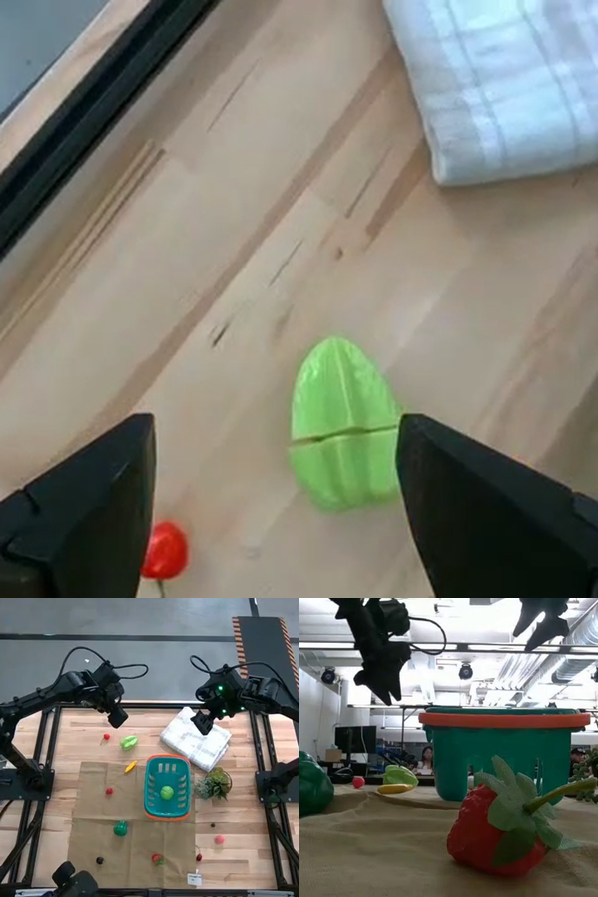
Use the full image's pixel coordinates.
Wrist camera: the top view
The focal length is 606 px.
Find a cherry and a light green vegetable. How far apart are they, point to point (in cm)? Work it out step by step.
Cherry: at (165, 548), depth ≈ 28.0 cm
Light green vegetable: at (343, 427), depth ≈ 26.1 cm
Gap in the image plane ≈ 9.9 cm
Depth gap = 28.0 - 26.1 = 1.9 cm
Distance = √(gap in the image plane² + depth gap²) = √(9.9² + 1.9²) = 10.1 cm
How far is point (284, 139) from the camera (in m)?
0.305
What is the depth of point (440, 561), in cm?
9.1
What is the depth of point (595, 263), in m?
0.311
